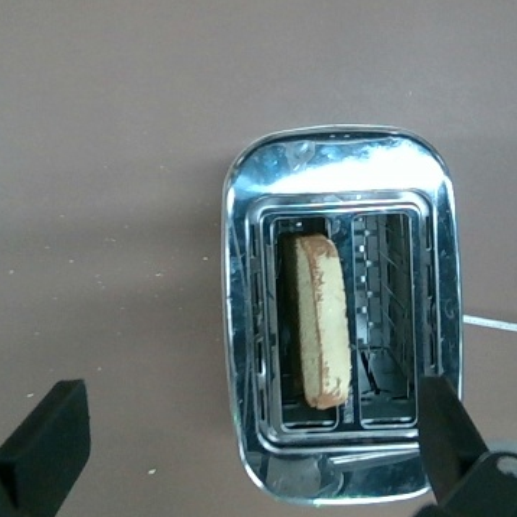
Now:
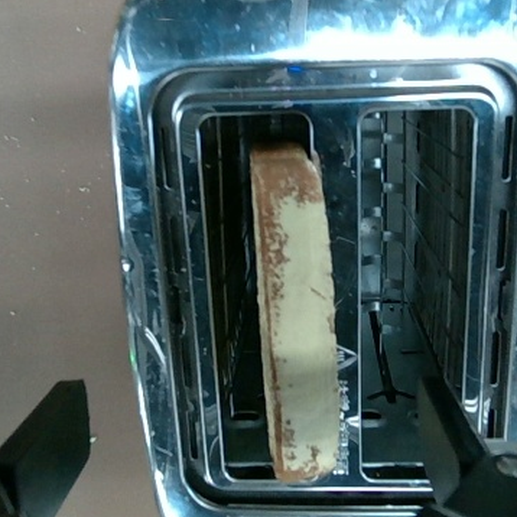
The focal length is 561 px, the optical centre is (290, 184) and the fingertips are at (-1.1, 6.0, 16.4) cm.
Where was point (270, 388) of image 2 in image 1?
[316, 347]
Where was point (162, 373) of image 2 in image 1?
[247, 362]
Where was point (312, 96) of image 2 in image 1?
[328, 208]
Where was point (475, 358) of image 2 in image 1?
[421, 348]
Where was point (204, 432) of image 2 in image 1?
[270, 402]
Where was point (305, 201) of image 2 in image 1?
[330, 257]
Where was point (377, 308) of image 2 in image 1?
[366, 351]
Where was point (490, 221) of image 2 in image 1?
[422, 270]
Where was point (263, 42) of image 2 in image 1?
[304, 182]
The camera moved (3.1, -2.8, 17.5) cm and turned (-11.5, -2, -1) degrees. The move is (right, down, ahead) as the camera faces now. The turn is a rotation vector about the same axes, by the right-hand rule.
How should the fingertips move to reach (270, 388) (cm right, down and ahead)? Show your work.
Match in image 1: (316, 347)
Lens distortion: small
Without the rotation = (316, 347) rotated by (11.5, 2, 1) degrees = (333, 231)
Disparity in y = 231 − 388 = -157 px
Pixels from centre = 231 − 184 = 47 px
Depth = (focal length × move down − pixels from centre × move ahead) ÷ disparity = (561 × (-2.8) − 47 × 17.5) ÷ (-157) = (-1570.8 − 822.5) ÷ (-157) = -2393.3 ÷ (-157) = 15.2 cm
Right of the camera = (x − centre x) × depth ÷ focal length = (270 − 290) × 15.2 ÷ 561 = -0.5 cm
Down from the camera = (y − centre y) × depth ÷ focal length = (388 − 184) × 15.2 ÷ 561 = 5.5 cm
From the fingertips = (right, down, depth) − fingertips = (-0.5, 5.5, 15.2) − (-1.1, 6.0, 16.4) = (0.6, -0.5, -1.2) cm
Is that point where the fingertips would close? yes
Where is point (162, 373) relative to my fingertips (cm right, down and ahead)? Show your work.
Match in image 1: (247, 362)
Lens distortion: small
Without the rotation = (247, 362) rotated by (11.5, 2, 1) degrees = (266, 243)
Disparity in y = 243 − 373 = -130 px
Pixels from centre = 243 − 184 = 59 px
Depth = (focal length × move down − pixels from centre × move ahead) ÷ disparity = (561 × (-2.8) − 59 × 17.5) ÷ (-130) = (-1570.8 − 1032.5) ÷ (-130) = -2603.3 ÷ (-130) = 20.0 cm
Right of the camera = (x − centre x) × depth ÷ focal length = (162 − 290) × 20.0 ÷ 561 = -4.6 cm
Down from the camera = (y − centre y) × depth ÷ focal length = (373 − 184) × 20.0 ÷ 561 = 6.7 cm
From the fingertips = (right, down, depth) − fingertips = (-4.6, 6.7, 20.0) − (-1.1, 6.0, 16.4) = (-3.5, 0.7, 3.6) cm
Is that point where the fingertips would close? no
